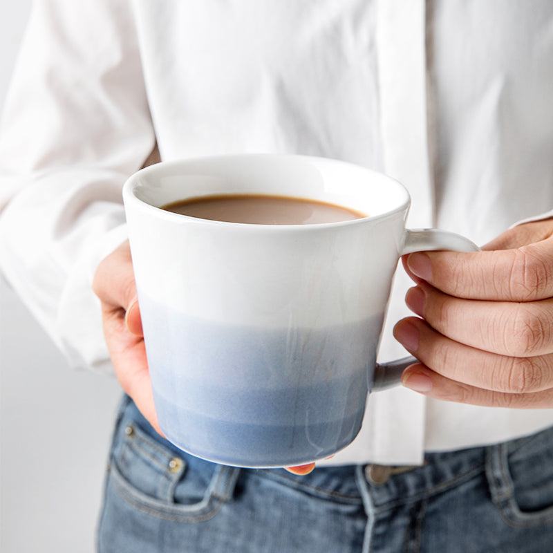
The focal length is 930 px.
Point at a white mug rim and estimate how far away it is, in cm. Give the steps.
Location: (263, 227)
Edges: (122, 190), (408, 202)
Span in the image = sqrt((408 - 122)^2 + (202 - 190)^2) = 286 px
Real span ≈ 9.2 cm
Depth = focal length * real span / span in the image = 930 * 9.2 / 286 = 29.9 cm
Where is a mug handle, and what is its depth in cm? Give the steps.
Location: (409, 247)
Edges: (383, 389), (441, 230)
Span in the image = sqrt((441 - 383)^2 + (389 - 230)^2) = 169 px
Real span ≈ 5.8 cm
Depth = focal length * real span / span in the image = 930 * 5.8 / 169 = 31.9 cm
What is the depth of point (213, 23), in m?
0.45
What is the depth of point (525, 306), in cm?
32.8
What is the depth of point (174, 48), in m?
0.46
